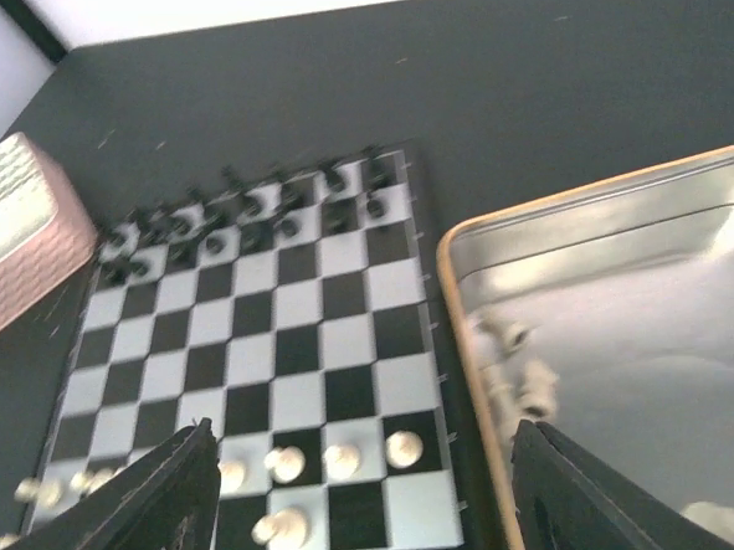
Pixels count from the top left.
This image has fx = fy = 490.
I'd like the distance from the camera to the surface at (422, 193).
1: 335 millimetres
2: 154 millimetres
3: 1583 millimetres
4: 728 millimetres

1

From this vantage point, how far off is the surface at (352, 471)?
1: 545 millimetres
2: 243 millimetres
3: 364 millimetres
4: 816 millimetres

2

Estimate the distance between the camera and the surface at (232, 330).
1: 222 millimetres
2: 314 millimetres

2

